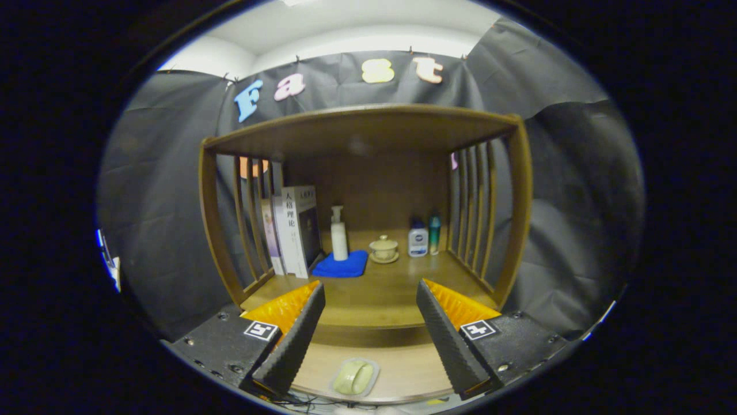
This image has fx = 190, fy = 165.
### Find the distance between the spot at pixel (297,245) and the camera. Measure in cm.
42.1 cm from the camera.

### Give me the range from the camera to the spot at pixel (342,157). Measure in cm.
55.0 cm or so.

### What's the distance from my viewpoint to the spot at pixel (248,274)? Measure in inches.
40.1 in from the camera.

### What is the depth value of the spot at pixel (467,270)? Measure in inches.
Approximately 16.3 in.

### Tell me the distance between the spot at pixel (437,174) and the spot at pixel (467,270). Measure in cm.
That's roughly 34.0 cm.

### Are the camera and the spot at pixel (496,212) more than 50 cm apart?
yes

